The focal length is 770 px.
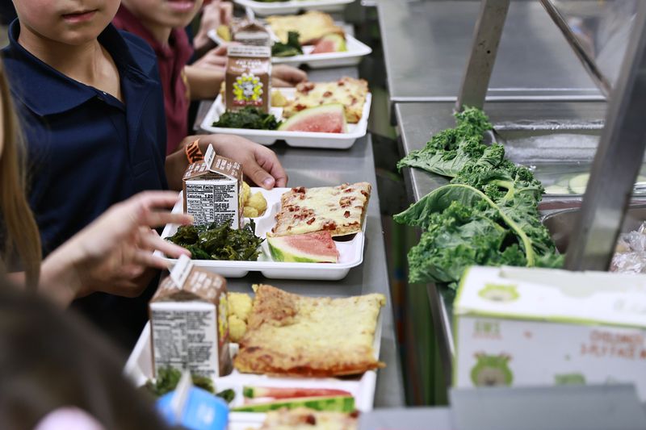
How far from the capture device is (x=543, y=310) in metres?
1.27

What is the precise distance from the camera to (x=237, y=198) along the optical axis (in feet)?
7.22

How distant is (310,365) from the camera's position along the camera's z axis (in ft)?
5.27

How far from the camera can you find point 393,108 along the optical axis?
10.5 feet

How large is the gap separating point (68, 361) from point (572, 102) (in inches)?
114

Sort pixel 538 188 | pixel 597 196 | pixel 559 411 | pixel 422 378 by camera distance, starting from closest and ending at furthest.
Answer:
pixel 559 411 < pixel 597 196 < pixel 538 188 < pixel 422 378

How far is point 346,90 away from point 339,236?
1.31 m

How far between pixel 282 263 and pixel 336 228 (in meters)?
0.24

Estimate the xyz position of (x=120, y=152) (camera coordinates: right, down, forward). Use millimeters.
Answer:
(-678, -208, 2578)

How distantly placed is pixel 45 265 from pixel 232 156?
982 mm

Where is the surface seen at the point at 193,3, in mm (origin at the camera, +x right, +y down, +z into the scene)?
(-574, -938, 3408)

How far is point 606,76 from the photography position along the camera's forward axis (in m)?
1.76

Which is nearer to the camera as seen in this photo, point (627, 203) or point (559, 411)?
point (559, 411)

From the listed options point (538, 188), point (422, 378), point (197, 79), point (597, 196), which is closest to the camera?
point (597, 196)

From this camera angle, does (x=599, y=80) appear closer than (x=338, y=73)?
Yes

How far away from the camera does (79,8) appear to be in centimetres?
227

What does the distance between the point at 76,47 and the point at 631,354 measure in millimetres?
1949

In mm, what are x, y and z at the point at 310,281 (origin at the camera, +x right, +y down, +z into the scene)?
(-34, 182, 2092)

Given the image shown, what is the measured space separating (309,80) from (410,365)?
1.51m

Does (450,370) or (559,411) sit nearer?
(559,411)

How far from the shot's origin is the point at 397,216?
211cm

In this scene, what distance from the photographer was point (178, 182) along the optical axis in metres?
2.99

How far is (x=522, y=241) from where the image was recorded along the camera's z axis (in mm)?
1828
